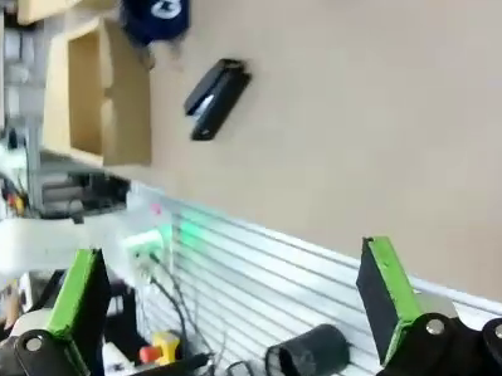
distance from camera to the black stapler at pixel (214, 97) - 53.9 centimeters
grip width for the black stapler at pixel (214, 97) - 5.1 centimeters
